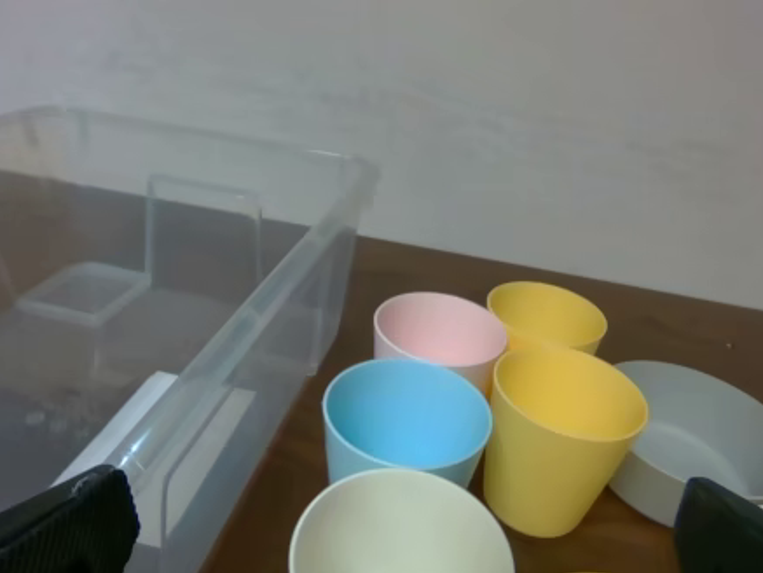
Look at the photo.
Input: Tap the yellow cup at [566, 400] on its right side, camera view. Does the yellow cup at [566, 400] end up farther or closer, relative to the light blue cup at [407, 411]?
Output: closer
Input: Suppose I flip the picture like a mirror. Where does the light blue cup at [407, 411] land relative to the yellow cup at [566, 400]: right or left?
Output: right
